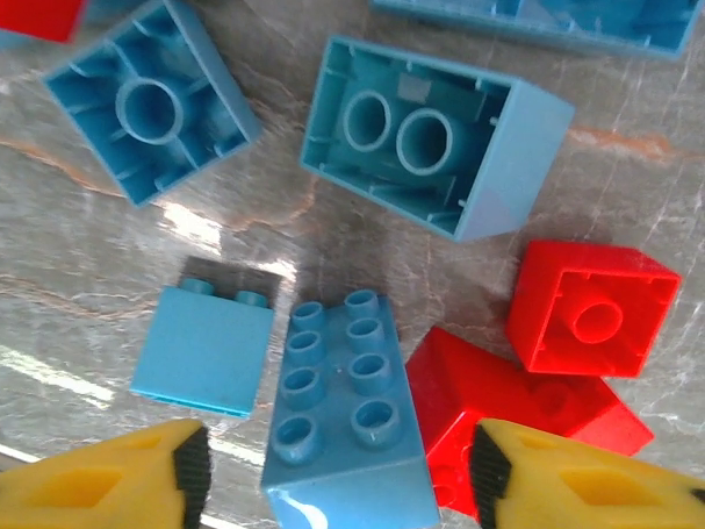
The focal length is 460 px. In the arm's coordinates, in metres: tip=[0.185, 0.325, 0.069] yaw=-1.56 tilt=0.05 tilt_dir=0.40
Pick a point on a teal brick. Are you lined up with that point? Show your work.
Teal brick: pixel (351, 412)
Going straight down, the gripper lands at: (339, 439)
Gap right in the image: about 0.003 m
Gap up in the image: about 0.004 m
Image right, in the arm's axes = (cos(yaw), sin(yaw)) = (cos(-1.56), sin(-1.56)) = (0.011, -1.000)
Image up, in the arm's axes = (-sin(yaw), cos(yaw)) = (1.000, 0.011)
Move = gap right * image right + gap up * image up = 0.003 * (0.011, -1.000) + 0.004 * (1.000, 0.011) = (0.004, -0.003) m
Goal = tip + move = (0.185, 0.325) + (0.004, -0.003) = (0.189, 0.322) m
Length of the move = sqrt(0.004^2 + (-0.003)^2) = 0.005 m
Lined up (within 0.02 m)? 0.005 < 0.02, so yes
